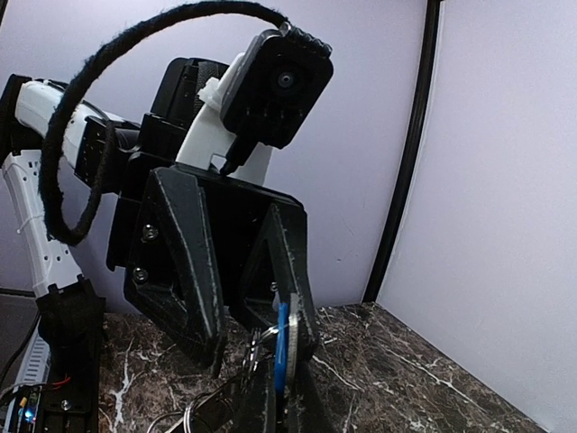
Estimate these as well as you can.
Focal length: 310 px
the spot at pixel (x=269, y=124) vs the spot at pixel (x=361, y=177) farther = spot at pixel (x=361, y=177)
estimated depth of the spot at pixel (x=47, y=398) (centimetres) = 28
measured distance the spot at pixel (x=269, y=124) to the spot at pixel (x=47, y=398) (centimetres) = 44
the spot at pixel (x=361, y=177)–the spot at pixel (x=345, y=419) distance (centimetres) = 57
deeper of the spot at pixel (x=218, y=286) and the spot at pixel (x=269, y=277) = spot at pixel (x=269, y=277)
